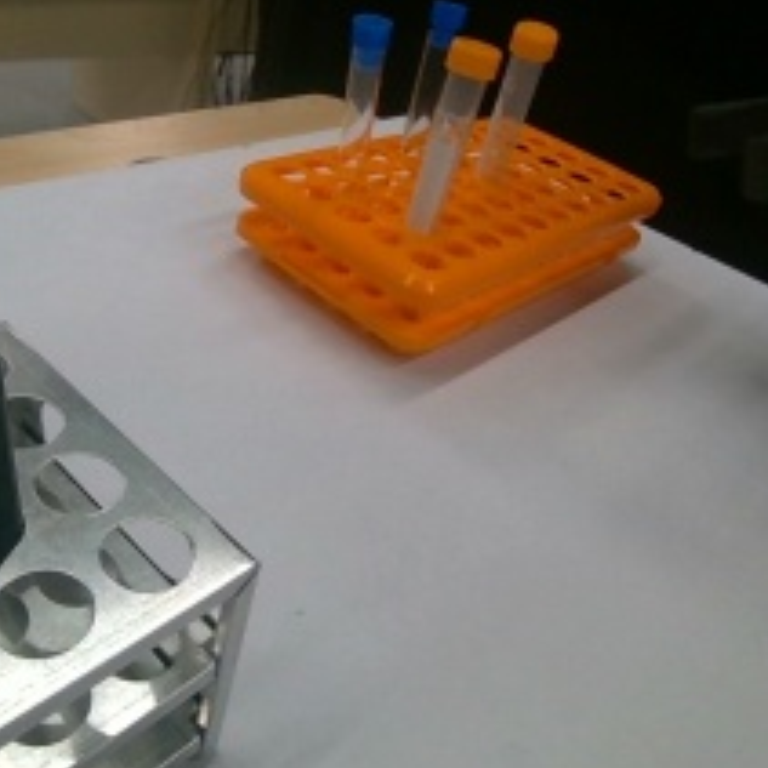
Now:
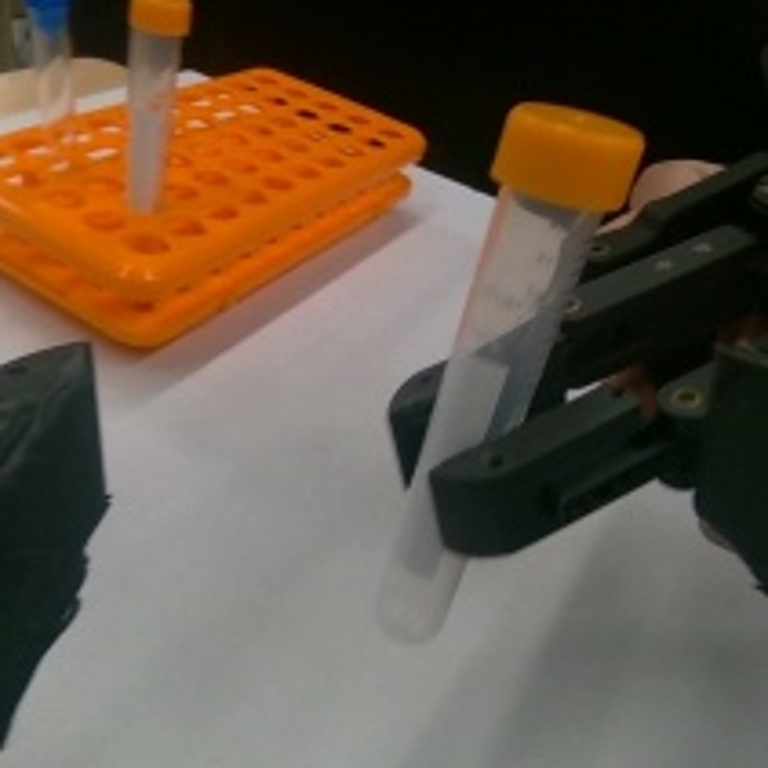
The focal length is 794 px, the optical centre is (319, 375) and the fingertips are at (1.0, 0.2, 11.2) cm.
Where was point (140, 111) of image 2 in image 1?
[434, 142]
